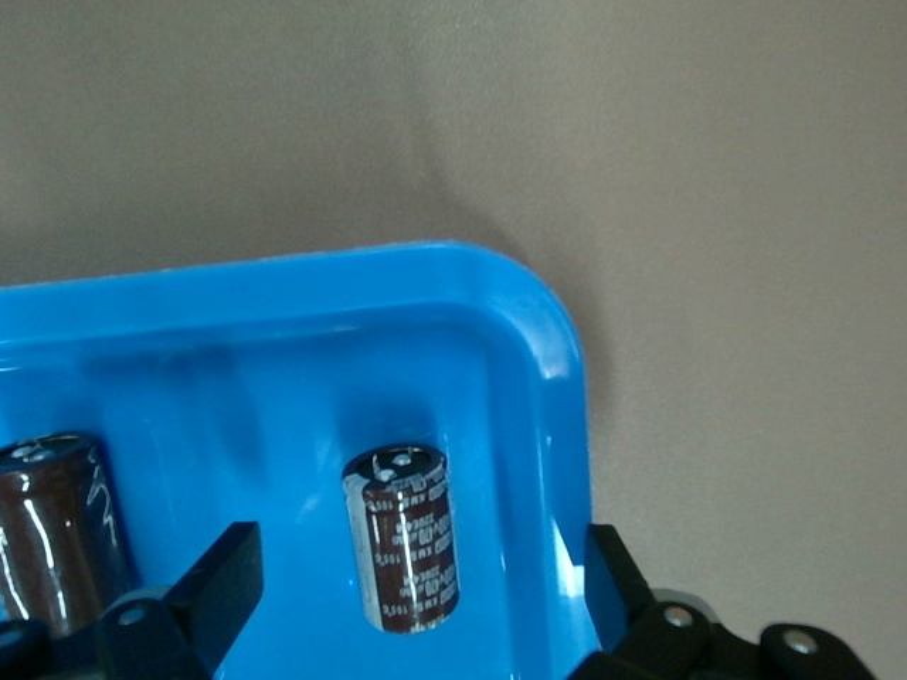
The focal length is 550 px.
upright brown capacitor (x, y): 404,536
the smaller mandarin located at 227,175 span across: no smaller mandarin in view
